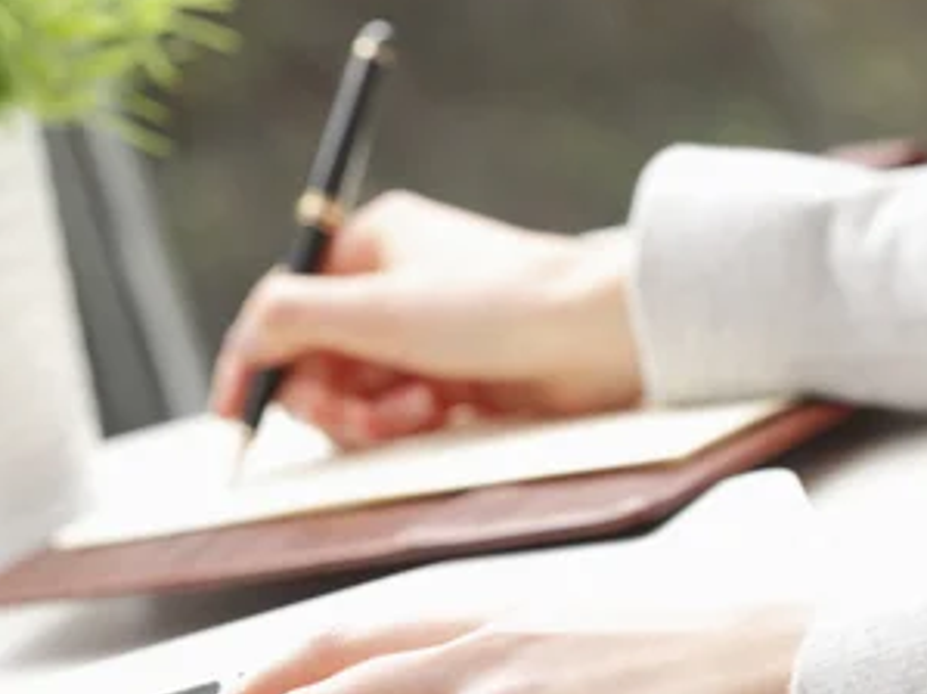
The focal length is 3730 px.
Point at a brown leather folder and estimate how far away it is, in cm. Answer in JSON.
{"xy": [423, 522], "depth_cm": 93.5}
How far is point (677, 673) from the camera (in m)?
0.729
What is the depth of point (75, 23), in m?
1.046
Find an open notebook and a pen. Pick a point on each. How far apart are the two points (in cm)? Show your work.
Open notebook: pixel (382, 469), depth ≈ 100.1 cm
Pen: pixel (327, 190), depth ≈ 109.8 cm
Offset across the image ≈ 8.3 cm
Depth offset = 109.8 - 100.1 = 9.7 cm
Distance = sqrt(offset across the image^2 + depth offset^2) = sqrt(8.3^2 + 9.7^2) = 12.8 cm
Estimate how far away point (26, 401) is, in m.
1.070
